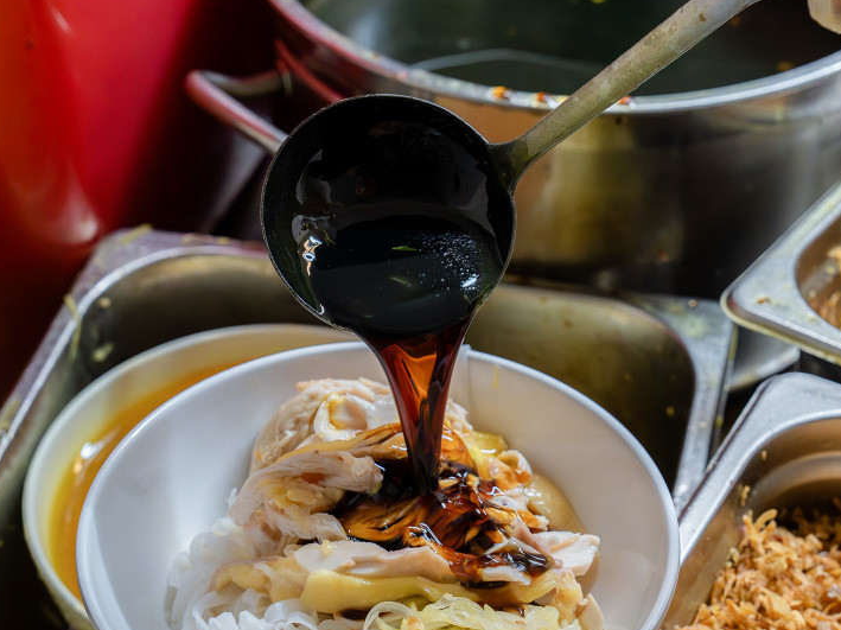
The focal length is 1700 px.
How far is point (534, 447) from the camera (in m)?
0.545
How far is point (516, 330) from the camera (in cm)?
68.9
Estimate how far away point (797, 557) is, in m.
0.596
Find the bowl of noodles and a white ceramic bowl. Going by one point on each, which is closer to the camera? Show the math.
Bowl of noodles: pixel (373, 566), depth ≈ 47.7 cm
White ceramic bowl: pixel (214, 465), depth ≈ 55.9 cm
Comparison: 47.7 < 55.9
Closer to the camera: bowl of noodles
